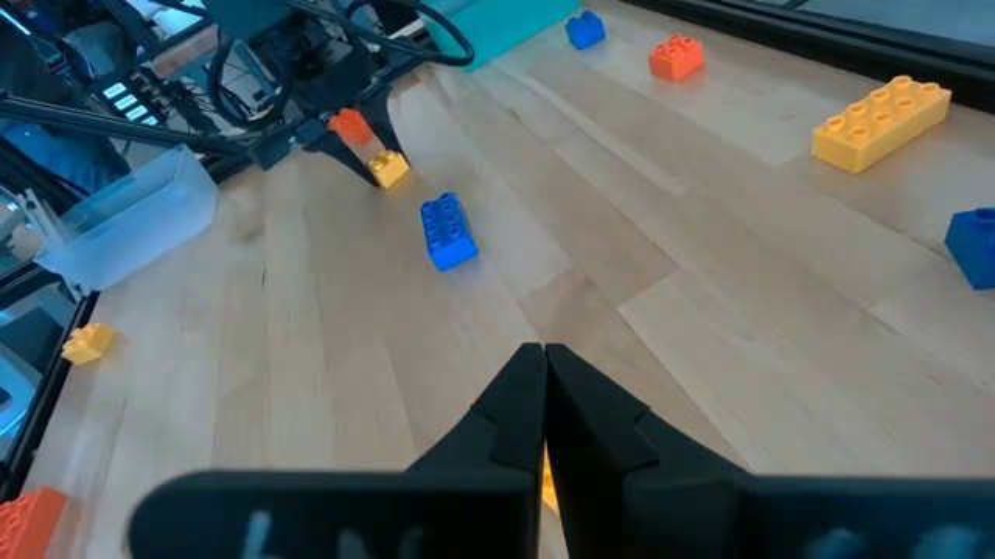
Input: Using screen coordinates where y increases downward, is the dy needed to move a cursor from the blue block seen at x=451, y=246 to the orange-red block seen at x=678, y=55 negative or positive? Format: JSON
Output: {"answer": "negative"}
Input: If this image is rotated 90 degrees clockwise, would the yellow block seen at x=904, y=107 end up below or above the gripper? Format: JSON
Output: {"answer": "below"}
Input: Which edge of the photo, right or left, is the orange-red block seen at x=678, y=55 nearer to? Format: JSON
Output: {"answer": "right"}
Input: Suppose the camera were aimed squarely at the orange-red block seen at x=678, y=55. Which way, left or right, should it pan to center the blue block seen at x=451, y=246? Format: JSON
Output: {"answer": "left"}
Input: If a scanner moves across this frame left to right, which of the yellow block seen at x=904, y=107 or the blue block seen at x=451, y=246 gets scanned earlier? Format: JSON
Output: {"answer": "the blue block"}
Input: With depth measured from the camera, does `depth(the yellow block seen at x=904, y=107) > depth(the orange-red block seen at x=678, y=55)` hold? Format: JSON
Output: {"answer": "no"}
